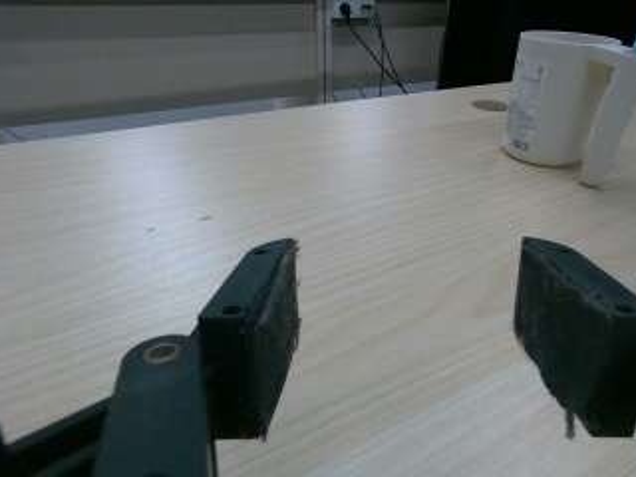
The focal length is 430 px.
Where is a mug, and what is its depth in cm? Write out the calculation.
Position in the image: (579, 74)
Endpoints: (513, 79), (627, 121)
Apparent size = √((627 - 513)² + (121 - 79)²) = 121 px
Actual size ≈ 9.2 cm
Depth = focal length · actual size / apparent size = 430 · 9.2 / 121 = 32.7 cm
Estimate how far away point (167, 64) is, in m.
1.309
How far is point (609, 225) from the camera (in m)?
0.286
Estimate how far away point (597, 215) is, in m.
0.297
